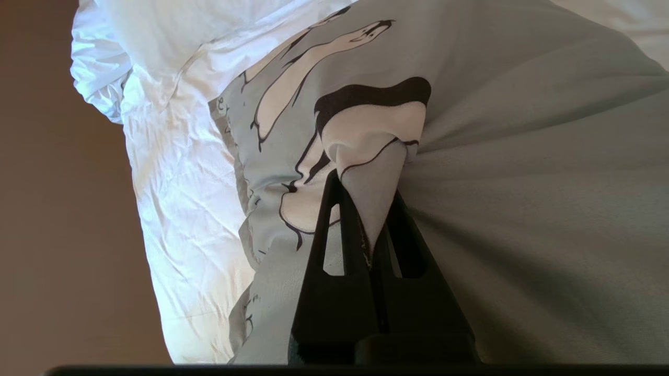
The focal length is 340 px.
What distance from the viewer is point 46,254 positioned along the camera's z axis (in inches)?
61.83

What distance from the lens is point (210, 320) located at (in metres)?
0.879

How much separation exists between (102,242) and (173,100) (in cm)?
117.6

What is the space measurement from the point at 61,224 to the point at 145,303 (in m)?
0.568

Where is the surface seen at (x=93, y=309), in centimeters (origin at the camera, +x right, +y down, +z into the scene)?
(-116.2, 58.1, 161.8)

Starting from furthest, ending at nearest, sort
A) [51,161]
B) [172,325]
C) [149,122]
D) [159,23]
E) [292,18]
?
[51,161] > [149,122] > [172,325] > [159,23] > [292,18]

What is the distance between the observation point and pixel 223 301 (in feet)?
2.787

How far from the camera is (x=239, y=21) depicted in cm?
81.4

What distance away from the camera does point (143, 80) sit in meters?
1.062

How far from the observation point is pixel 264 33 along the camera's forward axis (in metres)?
0.809

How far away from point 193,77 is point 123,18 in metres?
0.216

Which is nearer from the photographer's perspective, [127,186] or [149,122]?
[149,122]

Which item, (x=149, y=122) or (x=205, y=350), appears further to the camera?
(x=149, y=122)

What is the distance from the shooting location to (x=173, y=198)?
1.004 m

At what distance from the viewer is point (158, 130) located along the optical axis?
1070 millimetres

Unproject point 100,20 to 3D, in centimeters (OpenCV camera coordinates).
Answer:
(-73.6, -53.0, 105.5)

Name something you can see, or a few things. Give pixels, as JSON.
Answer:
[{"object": "pillow", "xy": [522, 157]}]

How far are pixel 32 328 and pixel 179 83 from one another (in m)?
1.296
